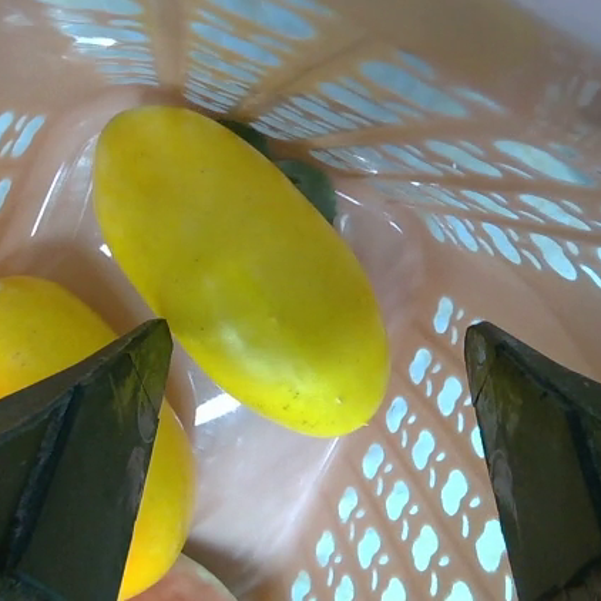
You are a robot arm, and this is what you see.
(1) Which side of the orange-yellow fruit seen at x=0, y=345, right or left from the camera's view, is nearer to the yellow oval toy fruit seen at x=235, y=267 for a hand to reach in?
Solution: right
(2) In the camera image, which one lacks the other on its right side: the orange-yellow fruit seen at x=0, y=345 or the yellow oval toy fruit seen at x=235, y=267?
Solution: the yellow oval toy fruit
